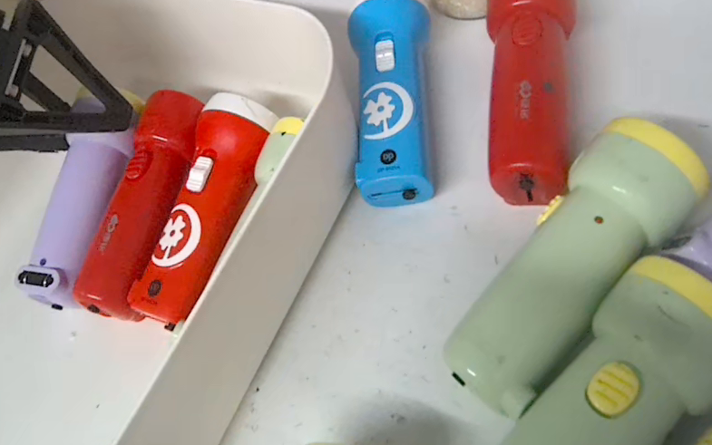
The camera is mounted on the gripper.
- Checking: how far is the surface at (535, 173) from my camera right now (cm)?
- 27.0 centimeters
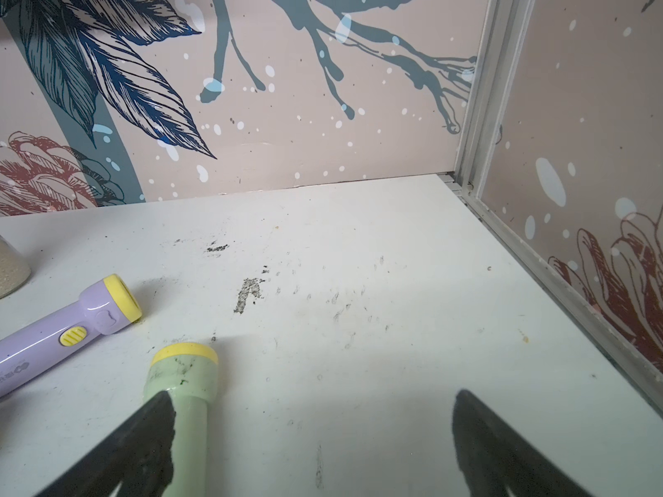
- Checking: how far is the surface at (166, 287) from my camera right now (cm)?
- 29.4 centimeters
